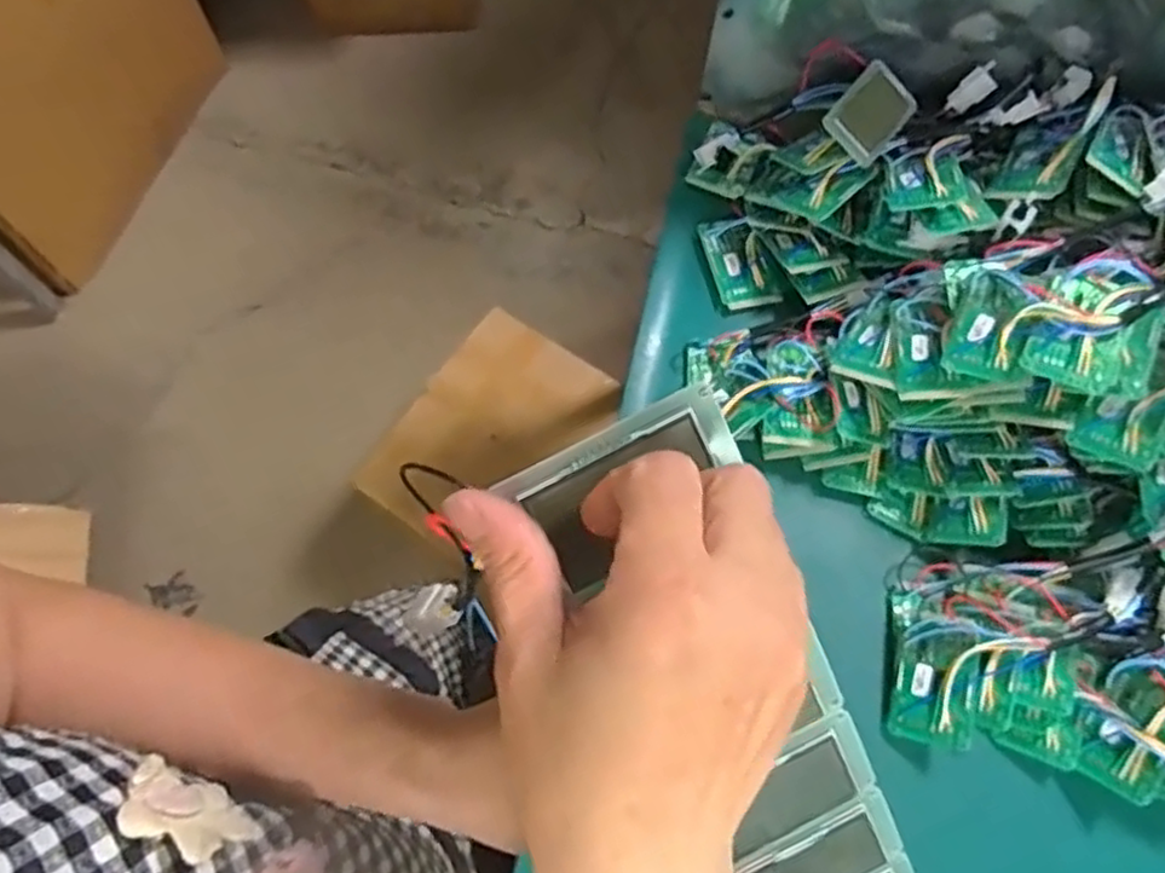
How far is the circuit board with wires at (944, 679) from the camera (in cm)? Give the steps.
Opposite edges: (921, 596), (921, 746)
Actual size ≈ 9.8 cm
Apparent size = 746 - 596 = 150 px
Focal length ≈ 800 px
Depth = focal length · actual size / apparent size = 800 · 9.8 / 150 = 52.3 cm
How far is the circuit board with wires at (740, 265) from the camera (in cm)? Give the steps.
Opposite edges: (726, 219), (756, 309)
Actual size ≈ 7.7 cm
Apparent size = √((756 - 726)² + (309 - 219)²) = 95 px
Depth = focal length · actual size / apparent size = 800 · 7.7 / 95 = 64.8 cm
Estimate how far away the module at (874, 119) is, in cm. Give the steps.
Opposite edges: (899, 80), (840, 146)
Actual size ≈ 6.7 cm
Apparent size = √((899 - 840)² + (146 - 80)²) = 89 px
Depth = focal length · actual size / apparent size = 800 · 6.7 / 89 = 60.2 cm
